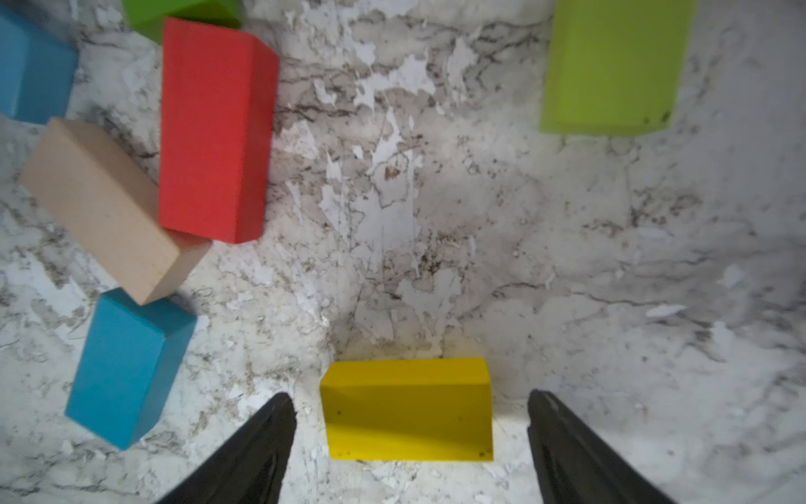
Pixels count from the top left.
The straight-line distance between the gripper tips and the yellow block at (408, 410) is 0.1 in.
